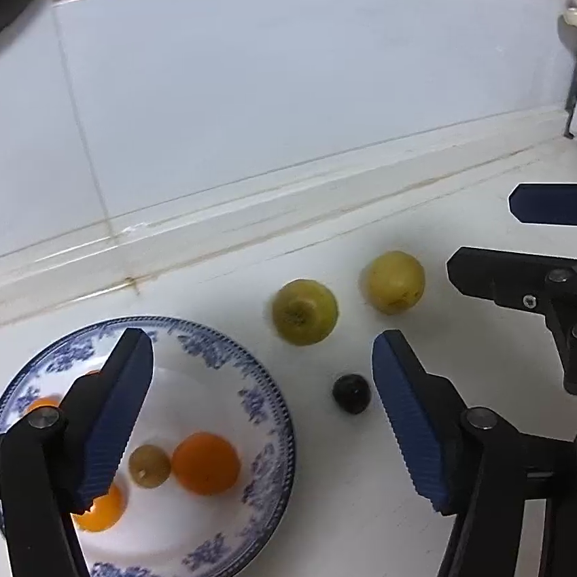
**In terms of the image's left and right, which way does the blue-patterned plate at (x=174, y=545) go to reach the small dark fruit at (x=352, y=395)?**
Right

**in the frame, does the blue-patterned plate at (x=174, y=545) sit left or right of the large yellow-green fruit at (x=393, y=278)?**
Left

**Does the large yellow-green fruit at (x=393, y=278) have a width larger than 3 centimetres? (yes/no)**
Yes

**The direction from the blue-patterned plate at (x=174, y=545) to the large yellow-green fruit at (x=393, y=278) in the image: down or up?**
Up

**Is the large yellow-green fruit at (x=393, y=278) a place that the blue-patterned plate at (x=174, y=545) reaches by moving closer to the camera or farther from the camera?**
Farther

